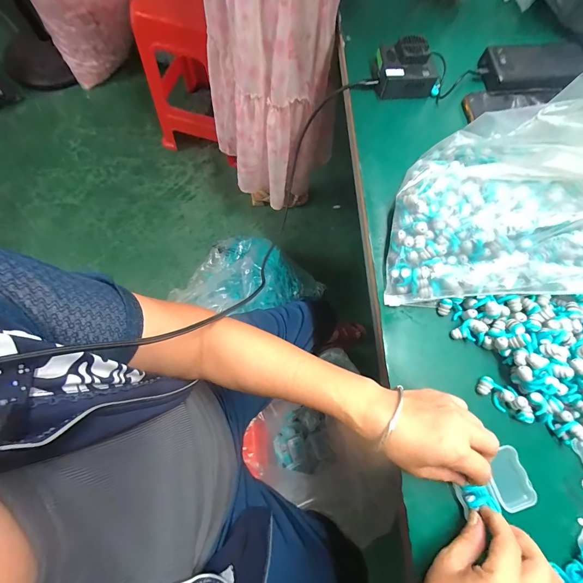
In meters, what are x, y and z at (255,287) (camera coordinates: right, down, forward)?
(-0.107, -0.012, 0.902)

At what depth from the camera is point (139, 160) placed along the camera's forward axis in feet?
4.474

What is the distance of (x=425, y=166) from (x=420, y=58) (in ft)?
0.534

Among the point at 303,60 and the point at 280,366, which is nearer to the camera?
the point at 280,366

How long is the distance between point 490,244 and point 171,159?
135.0 cm

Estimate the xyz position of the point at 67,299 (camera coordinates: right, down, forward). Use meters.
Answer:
(-0.156, 0.005, 0.213)

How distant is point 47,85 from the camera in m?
1.538

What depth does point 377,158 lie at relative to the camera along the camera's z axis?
440 mm

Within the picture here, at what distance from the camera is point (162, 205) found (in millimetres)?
1250

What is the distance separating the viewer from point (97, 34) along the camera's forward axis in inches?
49.57

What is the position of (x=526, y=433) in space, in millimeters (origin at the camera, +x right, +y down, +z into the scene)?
(258, 157, 336)

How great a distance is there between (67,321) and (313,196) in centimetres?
109.2

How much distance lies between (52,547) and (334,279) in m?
0.996

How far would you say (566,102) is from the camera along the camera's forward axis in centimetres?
29.0

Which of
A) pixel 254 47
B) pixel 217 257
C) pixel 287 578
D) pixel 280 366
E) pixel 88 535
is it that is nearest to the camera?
pixel 88 535

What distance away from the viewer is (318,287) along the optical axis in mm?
1087

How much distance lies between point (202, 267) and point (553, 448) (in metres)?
0.954

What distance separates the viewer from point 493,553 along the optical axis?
0.245 m

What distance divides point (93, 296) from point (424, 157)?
16.05 inches

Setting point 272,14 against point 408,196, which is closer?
point 408,196

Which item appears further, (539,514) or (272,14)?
(272,14)

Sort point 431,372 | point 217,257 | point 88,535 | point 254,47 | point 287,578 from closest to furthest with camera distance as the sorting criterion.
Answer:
point 88,535
point 431,372
point 287,578
point 254,47
point 217,257

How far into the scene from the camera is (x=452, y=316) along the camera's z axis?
363 mm
